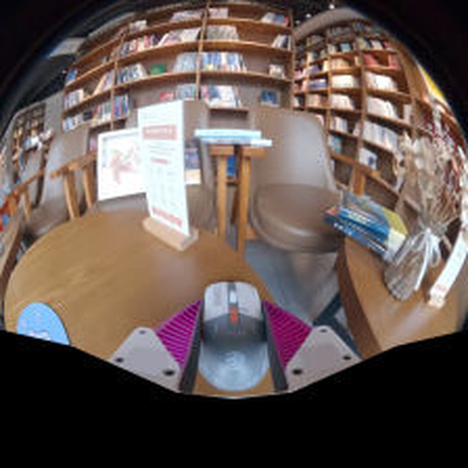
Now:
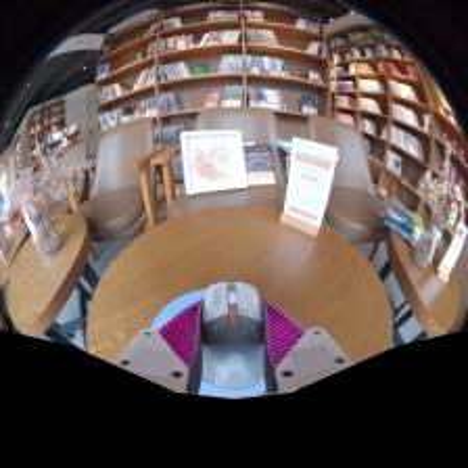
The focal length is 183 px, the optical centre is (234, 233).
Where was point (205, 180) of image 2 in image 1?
[120, 184]
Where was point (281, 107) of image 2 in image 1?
[235, 104]
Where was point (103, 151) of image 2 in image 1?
[51, 158]
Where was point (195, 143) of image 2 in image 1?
[112, 144]
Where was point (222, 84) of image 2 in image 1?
[177, 84]
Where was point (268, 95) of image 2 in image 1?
[222, 92]
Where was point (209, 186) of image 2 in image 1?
[123, 190]
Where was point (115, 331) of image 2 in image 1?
out of view
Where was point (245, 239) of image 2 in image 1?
[92, 252]
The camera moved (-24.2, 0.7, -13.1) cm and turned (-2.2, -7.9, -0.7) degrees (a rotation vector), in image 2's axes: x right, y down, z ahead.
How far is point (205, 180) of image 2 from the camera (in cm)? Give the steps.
Same point in image 1: (120, 184)
Lens distortion: too large to triangulate
Depth by eye ≈ 79.3 cm
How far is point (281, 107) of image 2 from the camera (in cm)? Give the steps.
Same point in image 1: (235, 104)
Lens distortion: too large to triangulate
Depth by eye ≈ 142.1 cm
